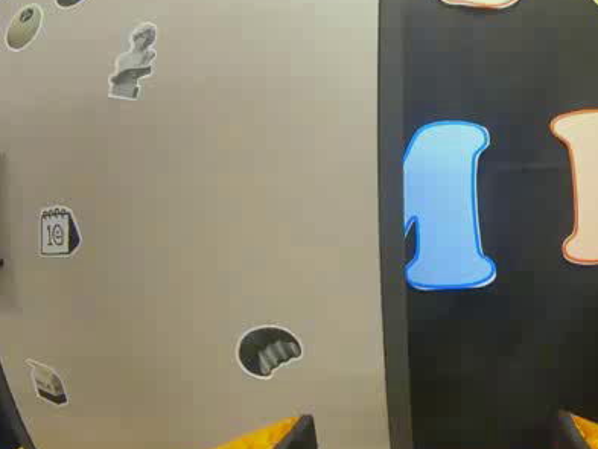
- What is the distance between the camera and the spot at pixel (466, 274)?
- About 90.8 cm from the camera.
- camera to the spot at pixel (233, 32) distance pls
- 32.5 cm from the camera.
- how far past the spot at pixel (343, 119) is the spot at pixel (574, 222), depth-wise
- The spot at pixel (574, 222) is 52.6 cm farther back.
- Can you tell how far the spot at pixel (489, 160) is from the camera?
- 90.0 cm or so.
- How far does the camera sit from the spot at pixel (569, 72)?
- Roughly 85.1 cm.
